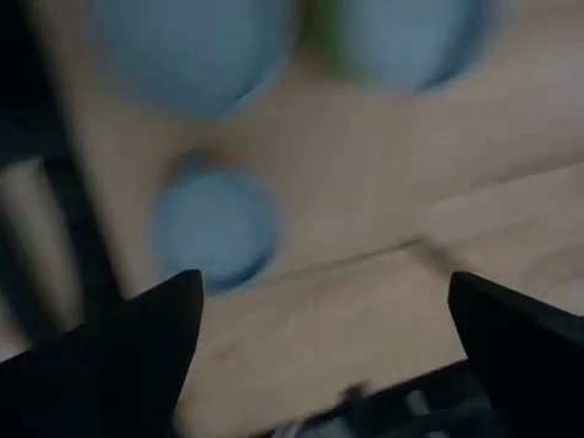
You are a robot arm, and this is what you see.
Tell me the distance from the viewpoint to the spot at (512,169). 0.341 meters.
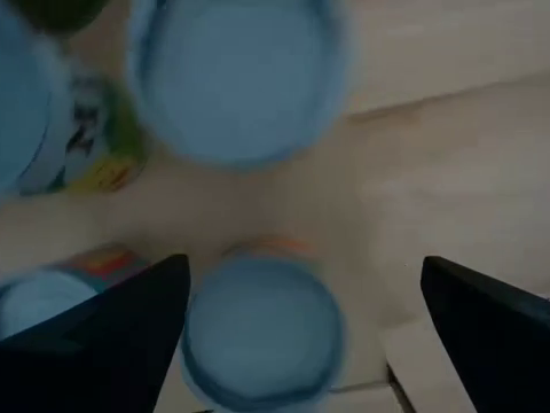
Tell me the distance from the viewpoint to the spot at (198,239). 0.193 meters.
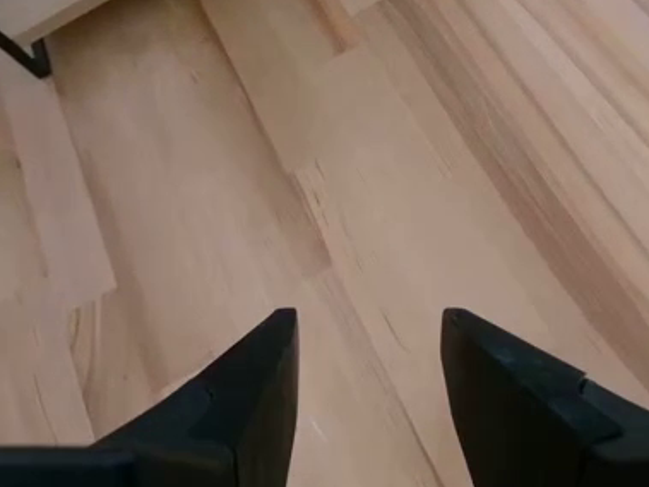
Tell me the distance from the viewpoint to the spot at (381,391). 0.324 meters.
